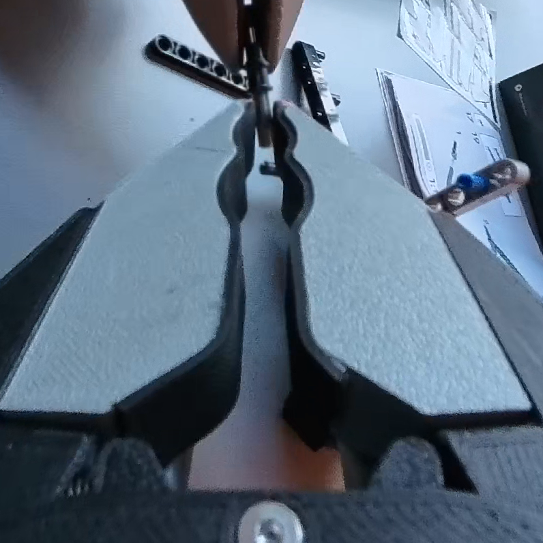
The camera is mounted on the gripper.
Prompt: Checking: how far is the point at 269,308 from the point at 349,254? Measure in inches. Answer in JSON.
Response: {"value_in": 4.3}

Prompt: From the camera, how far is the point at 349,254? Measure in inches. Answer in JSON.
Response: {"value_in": 3.5}

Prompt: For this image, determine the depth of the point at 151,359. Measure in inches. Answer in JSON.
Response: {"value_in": 2.9}

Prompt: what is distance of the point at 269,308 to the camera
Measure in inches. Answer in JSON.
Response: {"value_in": 7.7}

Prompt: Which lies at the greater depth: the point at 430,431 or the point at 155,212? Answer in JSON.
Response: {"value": "point at 155,212"}

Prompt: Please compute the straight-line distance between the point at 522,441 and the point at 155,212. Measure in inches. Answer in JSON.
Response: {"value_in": 2.5}

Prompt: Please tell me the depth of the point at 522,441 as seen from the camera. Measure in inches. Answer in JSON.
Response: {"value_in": 2.7}

